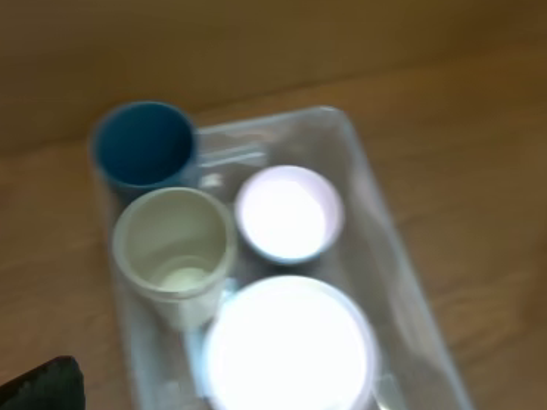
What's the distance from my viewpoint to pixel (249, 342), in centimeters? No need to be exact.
53 centimeters
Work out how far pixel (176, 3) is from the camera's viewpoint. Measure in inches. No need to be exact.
22 inches
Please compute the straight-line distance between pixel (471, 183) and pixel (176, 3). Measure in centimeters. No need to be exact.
46 centimeters
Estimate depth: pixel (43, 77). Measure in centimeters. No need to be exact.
58 centimeters
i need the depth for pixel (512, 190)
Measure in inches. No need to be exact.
27 inches
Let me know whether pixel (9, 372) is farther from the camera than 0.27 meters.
yep
